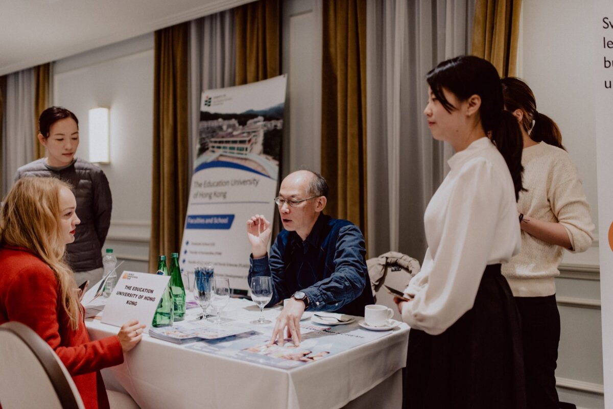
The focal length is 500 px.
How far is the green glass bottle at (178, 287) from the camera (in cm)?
178.2
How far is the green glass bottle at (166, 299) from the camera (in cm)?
167.6
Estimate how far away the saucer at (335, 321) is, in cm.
168.3
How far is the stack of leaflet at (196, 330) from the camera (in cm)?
155.6
